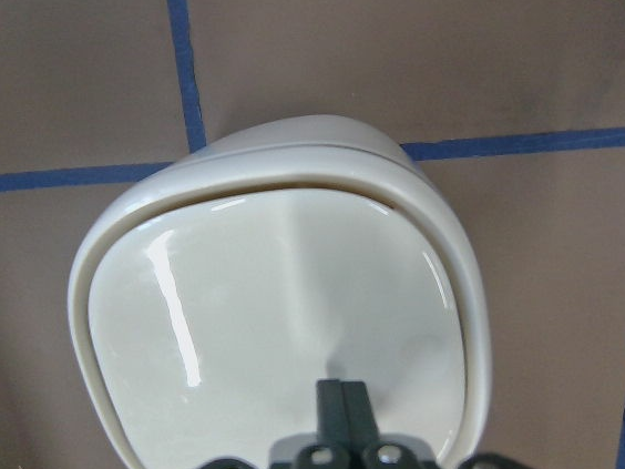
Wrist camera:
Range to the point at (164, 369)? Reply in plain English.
The scene depth at the point at (164, 369) is 0.167 m.
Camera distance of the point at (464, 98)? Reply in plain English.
The picture puts the point at (464, 98) at a depth of 0.256 m.
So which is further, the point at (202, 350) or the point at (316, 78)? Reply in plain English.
Measured from the camera, the farther of the point at (202, 350) and the point at (316, 78) is the point at (316, 78).
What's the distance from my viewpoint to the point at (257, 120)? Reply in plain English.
The point at (257, 120) lies at roughly 0.267 m from the camera.
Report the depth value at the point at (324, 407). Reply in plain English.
The distance between the camera and the point at (324, 407) comes out to 0.140 m.
